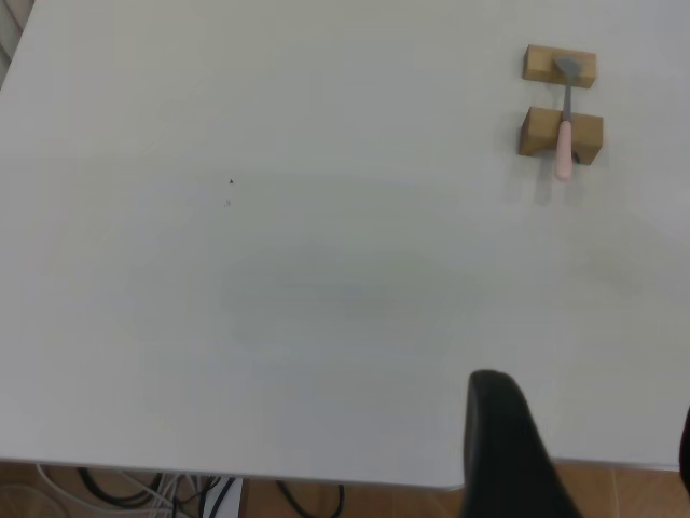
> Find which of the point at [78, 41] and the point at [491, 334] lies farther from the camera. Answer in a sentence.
Of the pair the point at [78, 41] and the point at [491, 334], the one farther out is the point at [78, 41].
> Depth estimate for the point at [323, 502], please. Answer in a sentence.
Seen from the camera, the point at [323, 502] lies at a depth of 116.0 centimeters.
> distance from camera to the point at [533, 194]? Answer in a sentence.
Measured from the camera, the point at [533, 194] is 54.4 centimeters away.
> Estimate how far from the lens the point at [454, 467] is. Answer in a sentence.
The estimated depth of the point at [454, 467] from the camera is 44.7 centimeters.
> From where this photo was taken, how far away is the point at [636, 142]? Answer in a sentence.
From where the picture was taken, the point at [636, 142] is about 57.0 centimeters away.
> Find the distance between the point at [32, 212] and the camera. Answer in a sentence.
The distance between the lens and the point at [32, 212] is 52.7 centimeters.
